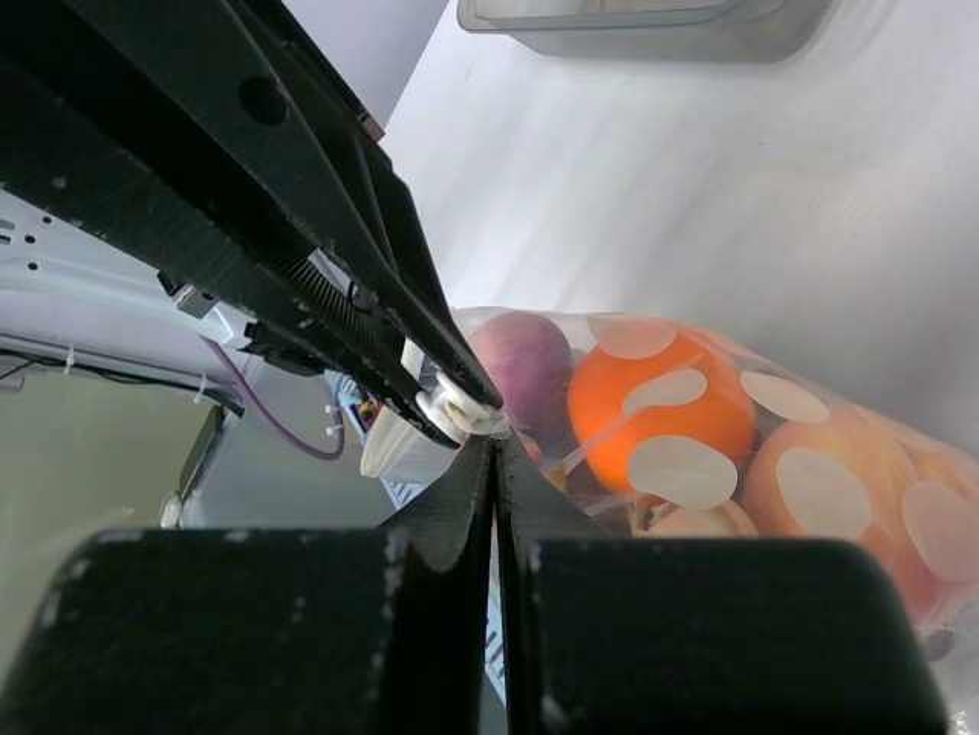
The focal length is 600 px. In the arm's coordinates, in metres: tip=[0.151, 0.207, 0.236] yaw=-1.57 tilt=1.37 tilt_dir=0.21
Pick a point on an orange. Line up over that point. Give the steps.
Orange: at (658, 405)
Going straight down, the gripper lands at: (491, 439)
Error right in the picture ~ 0.008 m
Error up in the picture ~ 0.023 m
Picture right, in the arm's axes = (cos(yaw), sin(yaw)) = (cos(-1.57), sin(-1.57)) = (0.001, -1.000)
Picture up, in the arm's axes = (-sin(yaw), cos(yaw)) = (1.000, 0.001)
Move = error right * picture right + error up * picture up = 0.008 * (0.001, -1.000) + 0.023 * (1.000, 0.001) = (0.023, -0.008) m
Target = tip + move = (0.151, 0.207) + (0.023, -0.008) = (0.174, 0.199) m
Length of the move = sqrt(0.023**2 + (-0.008)**2) = 0.024 m
Lined up already (within 0.02 m)? 0.024 >= 0.02, so no
